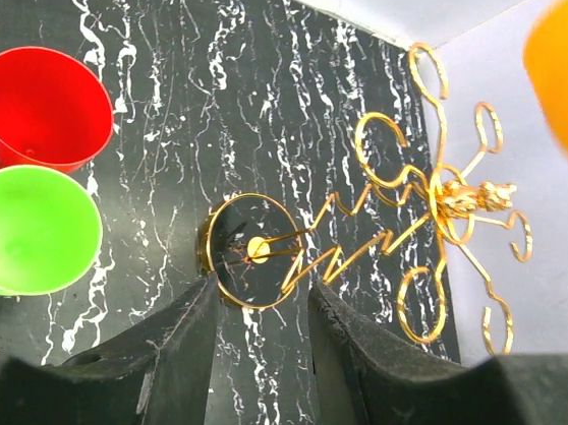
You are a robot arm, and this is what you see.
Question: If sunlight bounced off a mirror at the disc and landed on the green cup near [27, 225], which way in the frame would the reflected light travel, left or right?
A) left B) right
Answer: A

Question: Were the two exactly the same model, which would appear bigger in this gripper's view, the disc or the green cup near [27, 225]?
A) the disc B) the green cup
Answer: B

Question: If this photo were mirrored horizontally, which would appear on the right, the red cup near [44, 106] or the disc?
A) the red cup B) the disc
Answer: A

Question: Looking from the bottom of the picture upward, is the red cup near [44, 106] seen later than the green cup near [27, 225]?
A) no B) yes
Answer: B

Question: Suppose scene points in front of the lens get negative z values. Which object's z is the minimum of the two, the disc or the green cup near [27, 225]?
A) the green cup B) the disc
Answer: B

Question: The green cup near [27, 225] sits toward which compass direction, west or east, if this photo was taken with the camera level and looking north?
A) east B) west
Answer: B

